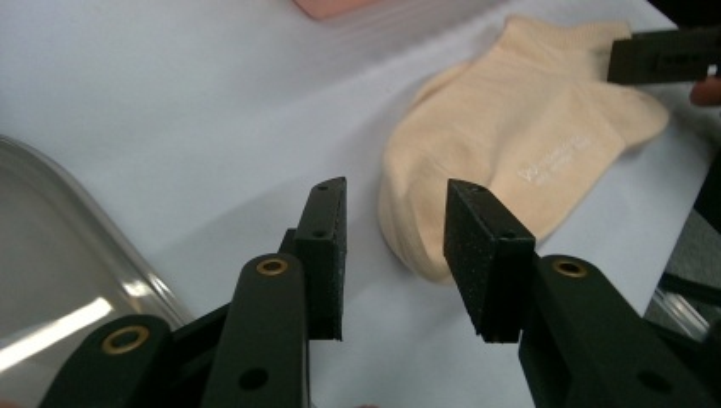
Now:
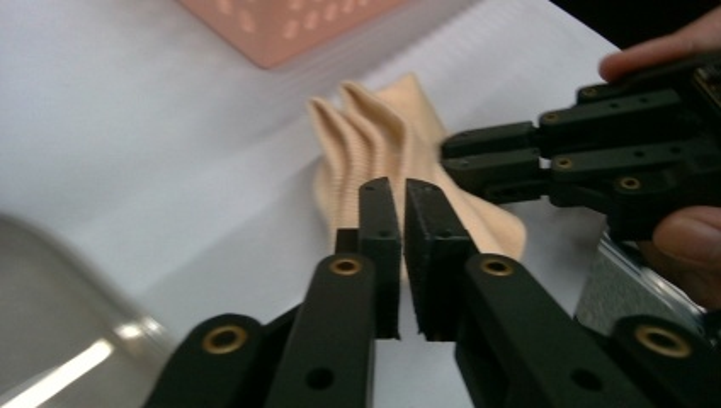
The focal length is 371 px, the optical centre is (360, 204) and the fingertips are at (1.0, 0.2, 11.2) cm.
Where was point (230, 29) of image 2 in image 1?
out of view
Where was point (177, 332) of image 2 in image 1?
[189, 297]
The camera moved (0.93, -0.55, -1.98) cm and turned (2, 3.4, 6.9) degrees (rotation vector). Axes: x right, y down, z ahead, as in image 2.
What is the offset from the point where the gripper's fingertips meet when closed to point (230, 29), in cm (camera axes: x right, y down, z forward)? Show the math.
Match in image 1: out of view, so can't triangulate
Depth ≈ 18.6 cm
Right of the camera = (x − centre x) × depth / focal length = (230 − 360) × 18.6 / 371 = -6.5 cm
Down from the camera = (y − centre y) × depth / focal length = (29 − 204) × 18.6 / 371 = -8.8 cm
Offset = (right, down, depth) − fingertips = (-6.5, -8.8, 18.6) − (1.0, 0.2, 11.2) = (-7.5, -9.0, 7.4) cm
Between the fingers? no
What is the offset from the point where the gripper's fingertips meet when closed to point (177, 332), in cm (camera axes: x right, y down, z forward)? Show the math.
Match in image 1: (189, 297)
Lens distortion: small
Without the rotation = (189, 297) rotated by (-2, -3.4, -6.9) degrees = (173, 336)
Shift in x = 173 − 177 = -4 px, too small to triangulate
Depth ≈ 11.7 cm
Right of the camera = (x − centre x) × depth / focal length = (177 − 360) × 11.7 / 371 = -5.8 cm
Down from the camera = (y − centre y) × depth / focal length = (332 − 204) × 11.7 / 371 = 4.0 cm
Offset = (right, down, depth) − fingertips = (-5.8, 4.0, 11.7) − (1.0, 0.2, 11.2) = (-6.8, 3.8, 0.5) cm
Between the fingers? no
